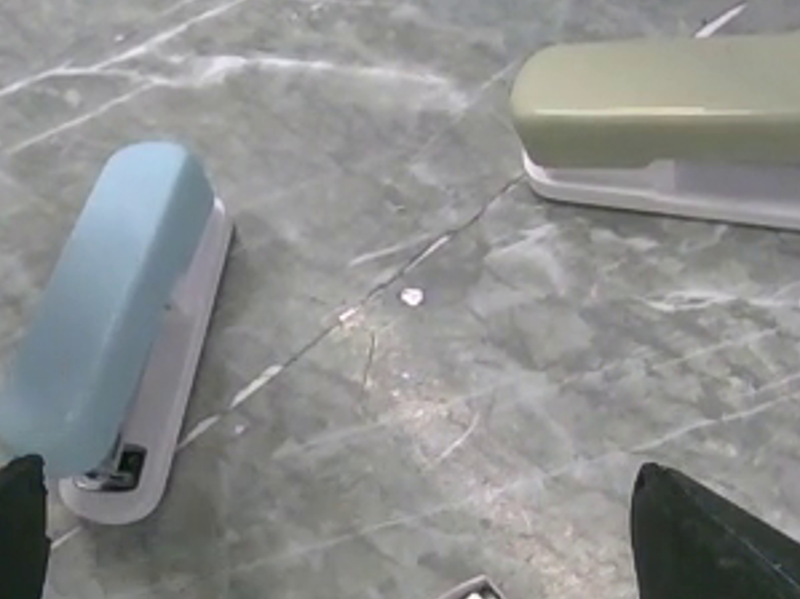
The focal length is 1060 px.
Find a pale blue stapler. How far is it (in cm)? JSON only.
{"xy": [100, 375], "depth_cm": 26.0}
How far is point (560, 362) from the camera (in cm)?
28.2
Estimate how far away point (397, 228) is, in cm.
31.4
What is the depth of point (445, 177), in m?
0.318
